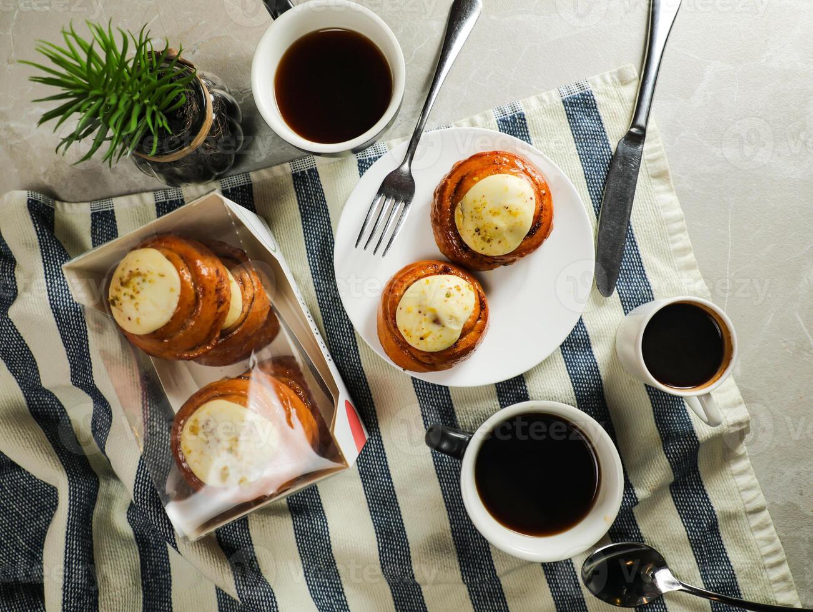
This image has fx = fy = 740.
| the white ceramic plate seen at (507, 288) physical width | 16 centimetres |
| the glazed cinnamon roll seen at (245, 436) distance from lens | 42 centimetres |
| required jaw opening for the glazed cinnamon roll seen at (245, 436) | 8 centimetres |
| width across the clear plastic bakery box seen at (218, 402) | 13 centimetres |
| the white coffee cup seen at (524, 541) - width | 10 centimetres |
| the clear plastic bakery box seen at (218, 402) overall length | 18 centimetres |
